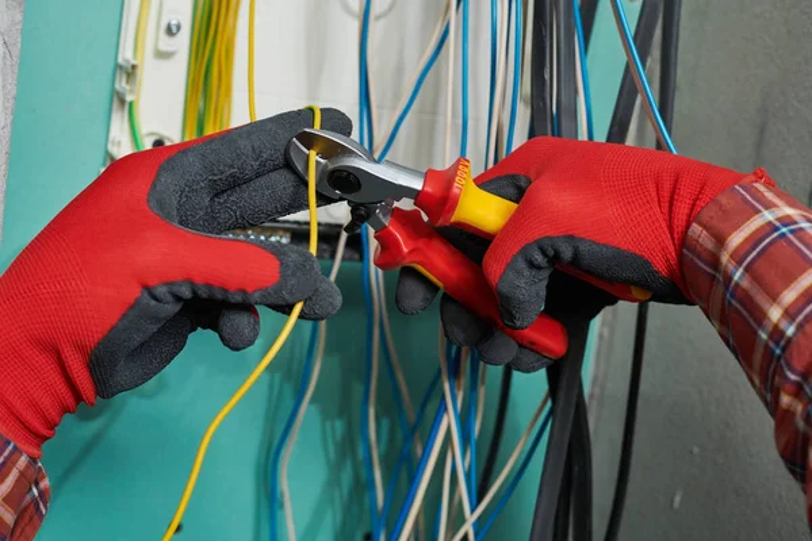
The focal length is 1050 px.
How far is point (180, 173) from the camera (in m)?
0.524
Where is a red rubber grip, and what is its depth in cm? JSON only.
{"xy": [458, 279], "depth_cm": 58.8}
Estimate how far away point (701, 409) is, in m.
0.727
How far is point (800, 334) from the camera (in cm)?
47.3
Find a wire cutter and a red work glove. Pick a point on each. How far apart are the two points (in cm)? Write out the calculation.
Wire cutter: at (420, 234), depth: about 58.4 cm
Red work glove: at (582, 236), depth: about 53.6 cm
Difference across the image: about 8.2 cm
Depth difference = 58.4 - 53.6 = 4.8 cm
Total distance = sqrt(difference across the image^2 + depth difference^2) = sqrt(8.2^2 + 4.8^2) = 9.5 cm
